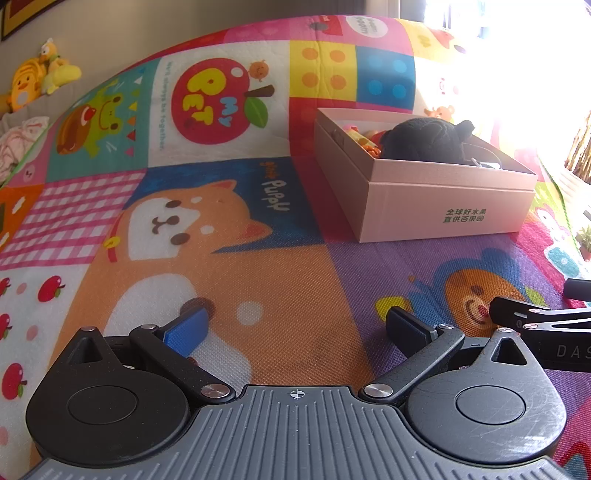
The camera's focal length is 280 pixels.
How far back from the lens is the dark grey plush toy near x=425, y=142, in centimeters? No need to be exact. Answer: Approx. 20 centimeters
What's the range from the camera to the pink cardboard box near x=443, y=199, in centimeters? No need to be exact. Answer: Approx. 18 centimeters
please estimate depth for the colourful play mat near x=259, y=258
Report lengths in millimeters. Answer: Approx. 195 millimeters
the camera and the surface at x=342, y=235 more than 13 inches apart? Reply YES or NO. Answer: NO
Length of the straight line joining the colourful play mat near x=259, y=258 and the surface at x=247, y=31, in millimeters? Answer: Approx. 364 millimeters
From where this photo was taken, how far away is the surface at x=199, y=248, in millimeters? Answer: Approx. 203 millimeters
